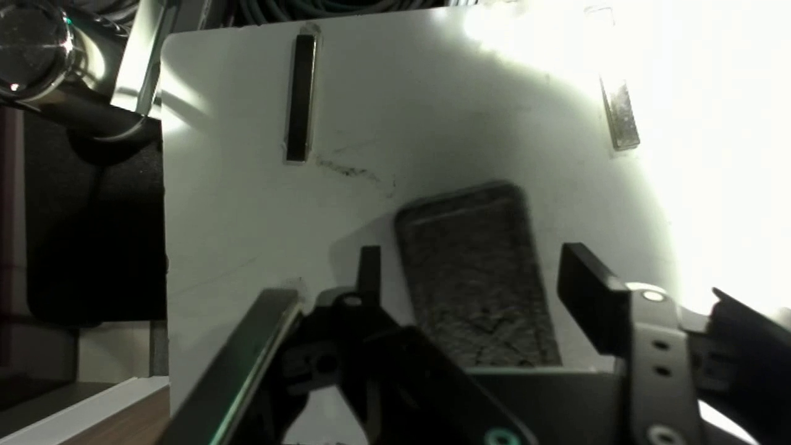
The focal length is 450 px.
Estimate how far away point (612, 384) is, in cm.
9.4
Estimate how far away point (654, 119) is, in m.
0.198
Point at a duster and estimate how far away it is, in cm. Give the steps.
Pixel: (466, 229)
Edges: (409, 298), (539, 270)
Apparent size = sqrt((539 - 409)^2 + (298 - 270)^2) = 133 px
Actual size: about 6.0 cm
Distance = focal length * actual size / apparent size = 450 * 6.0 / 133 = 20.3 cm
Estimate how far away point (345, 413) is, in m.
0.215
